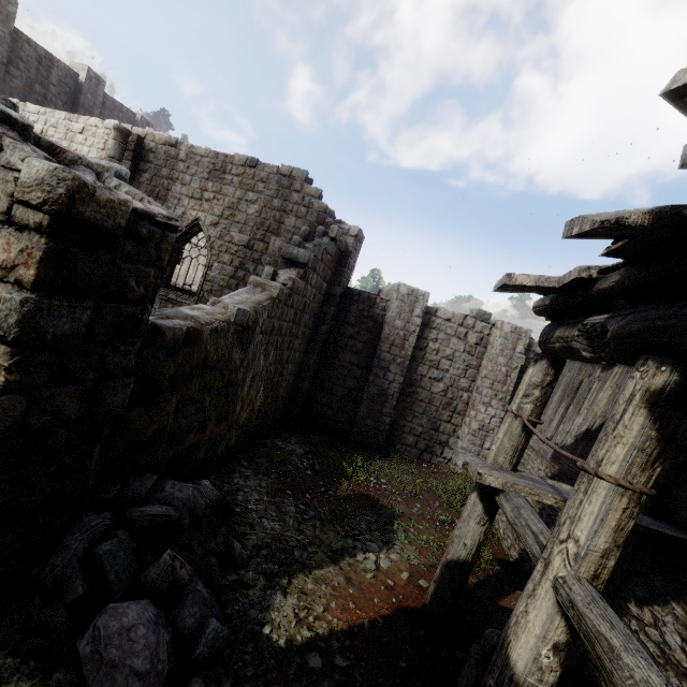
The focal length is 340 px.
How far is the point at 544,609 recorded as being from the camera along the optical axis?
277 centimetres

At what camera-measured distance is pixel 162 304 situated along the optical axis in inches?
537

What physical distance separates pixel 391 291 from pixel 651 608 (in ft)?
34.8

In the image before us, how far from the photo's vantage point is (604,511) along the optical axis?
2645 millimetres

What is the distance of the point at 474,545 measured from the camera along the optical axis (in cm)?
503

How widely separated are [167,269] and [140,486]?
10.9 m

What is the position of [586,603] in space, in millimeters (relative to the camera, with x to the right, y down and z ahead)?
(1706, 1826, 2410)

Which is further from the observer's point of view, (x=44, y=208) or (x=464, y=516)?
(x=464, y=516)

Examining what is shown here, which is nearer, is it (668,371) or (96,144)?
(668,371)

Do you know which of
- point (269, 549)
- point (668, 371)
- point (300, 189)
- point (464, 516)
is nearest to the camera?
point (668, 371)

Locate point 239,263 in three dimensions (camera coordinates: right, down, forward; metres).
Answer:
(-3.94, -3.04, 13.06)

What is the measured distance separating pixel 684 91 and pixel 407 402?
495 inches

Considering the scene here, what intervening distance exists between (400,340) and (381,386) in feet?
6.30

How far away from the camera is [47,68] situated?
61.6 feet

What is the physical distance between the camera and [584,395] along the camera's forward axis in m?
7.49

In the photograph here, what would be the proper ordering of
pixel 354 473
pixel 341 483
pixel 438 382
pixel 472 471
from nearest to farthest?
pixel 472 471
pixel 341 483
pixel 354 473
pixel 438 382

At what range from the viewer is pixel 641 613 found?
4402 millimetres

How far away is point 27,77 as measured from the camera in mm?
18094

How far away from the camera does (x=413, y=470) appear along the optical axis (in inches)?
483

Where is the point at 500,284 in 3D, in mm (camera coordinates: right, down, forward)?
(1940, -722, 4238)

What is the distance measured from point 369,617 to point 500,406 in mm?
10389

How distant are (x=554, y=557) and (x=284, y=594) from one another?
3.86m

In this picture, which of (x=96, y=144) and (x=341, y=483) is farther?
(x=96, y=144)
